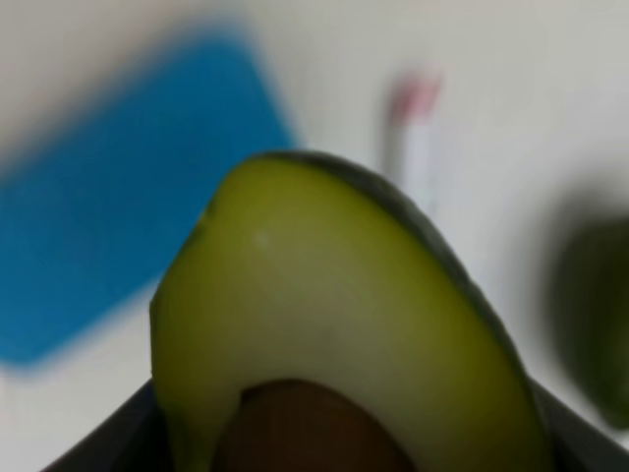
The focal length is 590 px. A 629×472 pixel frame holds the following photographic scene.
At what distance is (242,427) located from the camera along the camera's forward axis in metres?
0.085

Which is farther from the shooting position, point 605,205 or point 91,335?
point 605,205

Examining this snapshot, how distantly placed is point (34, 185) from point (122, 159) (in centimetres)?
2.7

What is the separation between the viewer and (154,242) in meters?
0.202

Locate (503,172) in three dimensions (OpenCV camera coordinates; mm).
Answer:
(77, -28, 250)

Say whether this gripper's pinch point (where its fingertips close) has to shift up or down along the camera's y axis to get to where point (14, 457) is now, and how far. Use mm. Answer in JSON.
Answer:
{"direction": "down", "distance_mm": 42}

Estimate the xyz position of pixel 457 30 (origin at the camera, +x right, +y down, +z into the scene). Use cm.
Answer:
(5.3, -8.1, 23.3)

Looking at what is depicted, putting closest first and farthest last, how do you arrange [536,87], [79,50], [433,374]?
[433,374]
[79,50]
[536,87]

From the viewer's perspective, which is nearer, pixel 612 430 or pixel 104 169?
pixel 104 169

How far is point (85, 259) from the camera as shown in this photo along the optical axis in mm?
197

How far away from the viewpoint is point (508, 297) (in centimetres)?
26.0

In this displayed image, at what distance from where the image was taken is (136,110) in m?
0.195

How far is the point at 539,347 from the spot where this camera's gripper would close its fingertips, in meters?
0.174

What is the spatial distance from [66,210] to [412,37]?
139 mm

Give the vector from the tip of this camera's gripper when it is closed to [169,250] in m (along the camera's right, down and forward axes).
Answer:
(-0.055, -0.026, 0.081)

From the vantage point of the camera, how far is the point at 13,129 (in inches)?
7.05

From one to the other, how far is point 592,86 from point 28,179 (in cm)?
22.1

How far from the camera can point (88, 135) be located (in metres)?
0.191

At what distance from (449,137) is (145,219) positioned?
12.2cm

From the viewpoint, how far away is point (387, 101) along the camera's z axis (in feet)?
0.754

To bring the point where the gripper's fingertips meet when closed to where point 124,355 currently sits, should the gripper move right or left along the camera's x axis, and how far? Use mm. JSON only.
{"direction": "left", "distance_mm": 69}

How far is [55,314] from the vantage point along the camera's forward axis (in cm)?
19.7

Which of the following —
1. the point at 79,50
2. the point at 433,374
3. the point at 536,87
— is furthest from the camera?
the point at 536,87

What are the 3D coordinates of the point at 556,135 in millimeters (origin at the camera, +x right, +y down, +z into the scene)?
(100, -44, 254)

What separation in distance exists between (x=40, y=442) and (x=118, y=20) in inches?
5.50

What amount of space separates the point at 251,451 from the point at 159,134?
13.9cm

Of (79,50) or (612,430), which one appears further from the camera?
(612,430)
